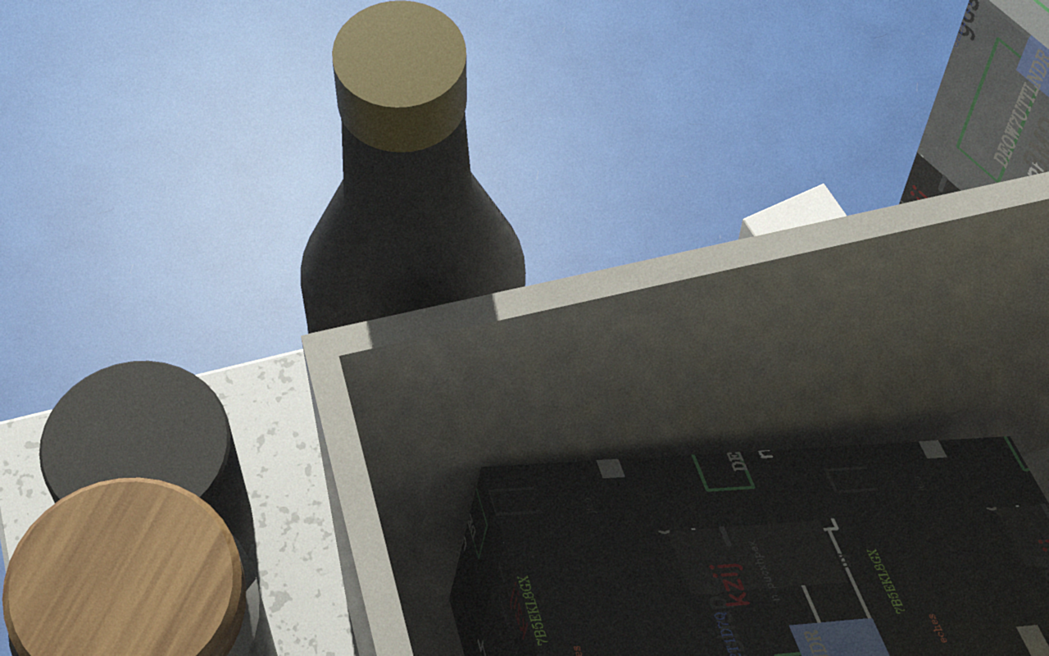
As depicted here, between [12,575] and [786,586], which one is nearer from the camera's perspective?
[12,575]

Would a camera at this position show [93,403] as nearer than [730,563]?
No

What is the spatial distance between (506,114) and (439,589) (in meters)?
1.142

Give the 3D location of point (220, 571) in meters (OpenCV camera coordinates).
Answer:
(-0.076, 0.061, 0.473)

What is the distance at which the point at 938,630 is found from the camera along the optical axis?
0.504 m

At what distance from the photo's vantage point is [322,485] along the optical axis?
24.39 inches

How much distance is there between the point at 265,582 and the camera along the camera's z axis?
0.602 meters

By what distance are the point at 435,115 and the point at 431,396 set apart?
90 millimetres

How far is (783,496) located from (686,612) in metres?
0.056

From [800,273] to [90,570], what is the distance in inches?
7.64

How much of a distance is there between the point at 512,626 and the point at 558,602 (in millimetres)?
16

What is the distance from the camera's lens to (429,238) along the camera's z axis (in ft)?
1.502

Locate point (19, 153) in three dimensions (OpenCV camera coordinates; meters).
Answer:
(-0.449, -0.155, 1.671)

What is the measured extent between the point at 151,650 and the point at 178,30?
134.8cm

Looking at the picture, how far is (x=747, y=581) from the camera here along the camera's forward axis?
50.5cm

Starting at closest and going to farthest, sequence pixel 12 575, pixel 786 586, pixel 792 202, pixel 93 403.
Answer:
1. pixel 12 575
2. pixel 786 586
3. pixel 93 403
4. pixel 792 202

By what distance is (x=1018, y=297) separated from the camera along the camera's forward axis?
0.521 metres

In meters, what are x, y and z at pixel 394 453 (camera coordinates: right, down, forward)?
(-0.035, 0.034, 0.503)

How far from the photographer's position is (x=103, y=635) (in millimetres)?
464

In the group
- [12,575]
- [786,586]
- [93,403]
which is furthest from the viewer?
[93,403]

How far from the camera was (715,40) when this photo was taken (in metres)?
1.749

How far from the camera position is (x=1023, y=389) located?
1.900 ft
